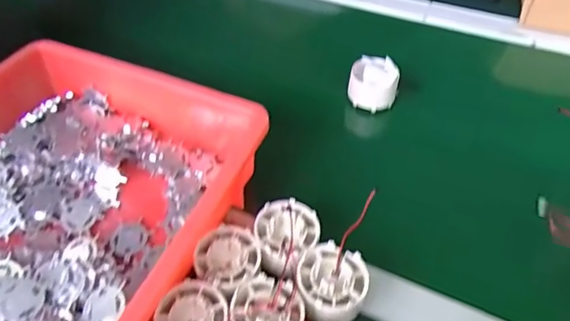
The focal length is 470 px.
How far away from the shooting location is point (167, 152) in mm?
463

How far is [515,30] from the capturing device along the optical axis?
0.642 meters

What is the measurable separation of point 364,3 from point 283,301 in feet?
1.681

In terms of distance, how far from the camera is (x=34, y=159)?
1.478 feet

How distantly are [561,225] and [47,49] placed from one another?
51.4 centimetres

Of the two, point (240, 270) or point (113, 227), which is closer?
point (240, 270)

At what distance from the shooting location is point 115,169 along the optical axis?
0.441 m

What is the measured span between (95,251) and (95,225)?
4.5 cm

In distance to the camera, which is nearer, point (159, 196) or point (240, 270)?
point (240, 270)

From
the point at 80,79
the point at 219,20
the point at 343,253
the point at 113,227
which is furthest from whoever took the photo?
the point at 219,20

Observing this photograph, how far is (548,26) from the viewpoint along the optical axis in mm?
642

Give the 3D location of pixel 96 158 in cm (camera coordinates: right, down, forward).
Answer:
(-18.3, -0.2, 44.6)

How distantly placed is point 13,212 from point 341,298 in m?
0.302

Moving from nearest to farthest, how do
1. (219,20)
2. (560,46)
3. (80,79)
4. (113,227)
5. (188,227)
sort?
(188,227)
(113,227)
(80,79)
(560,46)
(219,20)

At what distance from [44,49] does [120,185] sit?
0.175 meters

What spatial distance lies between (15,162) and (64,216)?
83 mm

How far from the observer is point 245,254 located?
0.372 m

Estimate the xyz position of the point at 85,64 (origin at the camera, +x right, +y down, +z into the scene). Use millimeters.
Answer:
(-237, -113, 540)

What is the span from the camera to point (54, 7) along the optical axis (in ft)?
3.311

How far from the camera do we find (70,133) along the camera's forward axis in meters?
0.465

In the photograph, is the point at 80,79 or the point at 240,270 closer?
the point at 240,270

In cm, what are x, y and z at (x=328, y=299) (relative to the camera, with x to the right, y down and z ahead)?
(3.0, 9.9, 34.7)

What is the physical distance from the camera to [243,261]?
364 millimetres
